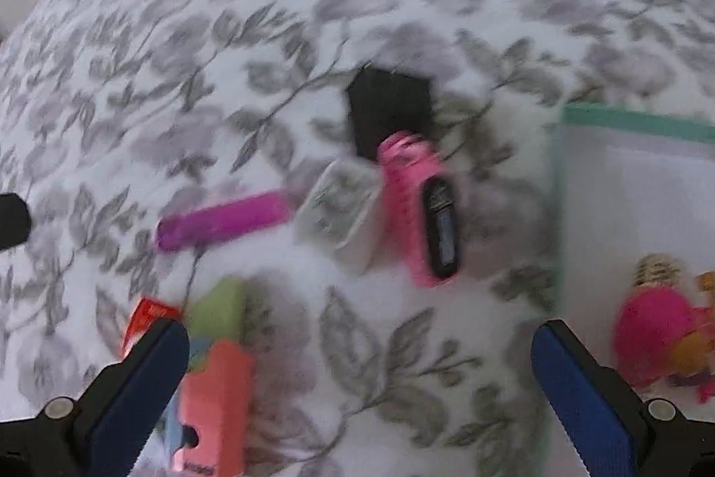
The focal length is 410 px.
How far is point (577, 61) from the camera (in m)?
0.239
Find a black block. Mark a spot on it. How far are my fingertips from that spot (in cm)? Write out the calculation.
Where the fingertips would meet: at (360, 313), depth ~ 12.9 cm
Black block: at (390, 111), depth ~ 18.7 cm
Forward = object depth - fingertip depth = 18.7 - 12.9 = 5.8 cm
Right of the fingertips ~ 1.4 cm
Down from the fingertips ~ -7.7 cm
Total distance = sqrt(forward**2 + right**2 + down**2) = sqrt(5.8**2 + 1.4**2 + (-7.7)**2) = 9.7 cm
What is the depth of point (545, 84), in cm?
23.4
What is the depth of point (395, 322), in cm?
19.0
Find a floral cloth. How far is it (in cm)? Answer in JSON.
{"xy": [282, 62], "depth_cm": 28.4}
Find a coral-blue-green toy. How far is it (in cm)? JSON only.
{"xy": [213, 388], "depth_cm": 16.8}
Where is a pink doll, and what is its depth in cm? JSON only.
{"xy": [665, 334], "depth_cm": 11.6}
